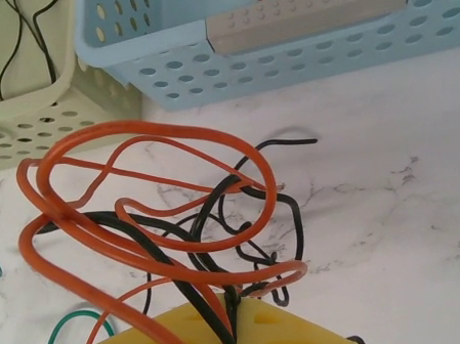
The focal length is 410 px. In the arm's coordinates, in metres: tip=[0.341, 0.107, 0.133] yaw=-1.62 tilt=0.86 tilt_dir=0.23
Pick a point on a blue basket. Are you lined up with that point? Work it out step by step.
Blue basket: at (362, 47)
Where the gripper would land if lowered vertically: (306, 315)
Gap right in the picture ≈ 0.041 m
Gap up in the picture ≈ 0.126 m
Picture right, in the arm's axes = (cos(yaw), sin(yaw)) = (cos(-1.62), sin(-1.62)) = (-0.049, -0.999)
Picture up, in the arm's axes = (-sin(yaw), cos(yaw)) = (0.999, -0.049)
Move = gap right × picture right + gap up × picture up = 0.041 × (-0.049, -0.999) + 0.126 × (0.999, -0.049) = (0.124, -0.047) m
New position = tip + move = (0.341, 0.107) + (0.124, -0.047) = (0.465, 0.060) m
Length of the move = √(0.124² + (-0.047)²) = 0.133 m
Lined up (within 0.02 m)? 0.133 ≥ 0.02, so no
